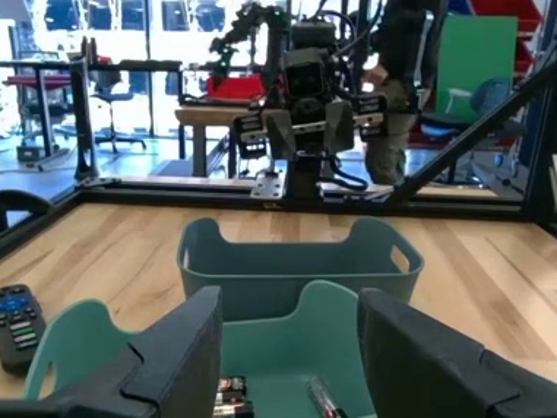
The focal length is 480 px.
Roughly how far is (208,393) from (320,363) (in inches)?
12.18

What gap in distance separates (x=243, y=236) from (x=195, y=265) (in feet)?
0.762

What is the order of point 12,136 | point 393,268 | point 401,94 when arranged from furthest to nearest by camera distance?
point 12,136 > point 401,94 > point 393,268

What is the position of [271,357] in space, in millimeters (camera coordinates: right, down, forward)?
(-6, 120, 379)

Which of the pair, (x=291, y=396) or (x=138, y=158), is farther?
(x=138, y=158)

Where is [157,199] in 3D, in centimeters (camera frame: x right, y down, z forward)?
(-20.6, -1.6, 79.4)

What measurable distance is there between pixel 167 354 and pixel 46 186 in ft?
10.811

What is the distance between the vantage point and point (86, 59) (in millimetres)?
3100

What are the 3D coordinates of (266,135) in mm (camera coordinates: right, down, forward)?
(-15, -87, 570)

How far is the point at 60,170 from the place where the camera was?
3297mm

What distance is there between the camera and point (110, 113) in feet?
11.291

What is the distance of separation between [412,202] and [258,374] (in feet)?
1.693

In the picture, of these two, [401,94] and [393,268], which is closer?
[393,268]

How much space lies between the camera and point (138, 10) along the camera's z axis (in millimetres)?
3385

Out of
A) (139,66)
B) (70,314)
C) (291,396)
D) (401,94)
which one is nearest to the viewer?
(70,314)

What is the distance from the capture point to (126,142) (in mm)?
3584

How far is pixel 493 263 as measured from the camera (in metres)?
0.608

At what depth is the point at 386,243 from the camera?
1.545 ft

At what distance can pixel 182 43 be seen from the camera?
3.446 m

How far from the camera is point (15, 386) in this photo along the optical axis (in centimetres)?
35.6

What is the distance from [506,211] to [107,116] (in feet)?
10.755

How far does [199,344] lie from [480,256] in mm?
614

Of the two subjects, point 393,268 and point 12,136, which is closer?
point 393,268
